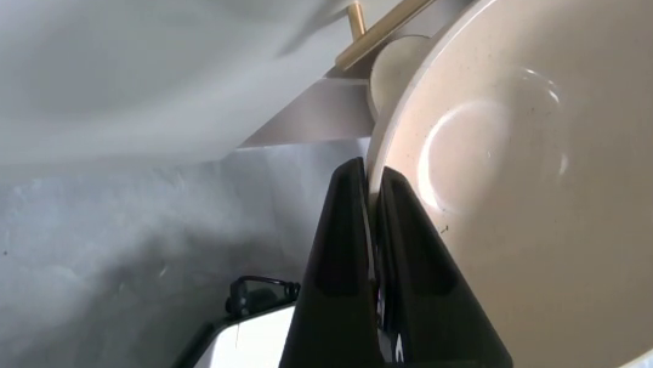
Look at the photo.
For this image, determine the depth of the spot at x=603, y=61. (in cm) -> 15.0 centimeters
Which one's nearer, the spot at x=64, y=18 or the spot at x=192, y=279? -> the spot at x=64, y=18
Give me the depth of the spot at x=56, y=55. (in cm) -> 22.2 centimeters
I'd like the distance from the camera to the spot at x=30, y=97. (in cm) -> 26.7 centimeters
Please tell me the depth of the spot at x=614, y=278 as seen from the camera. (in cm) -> 15.8 centimeters
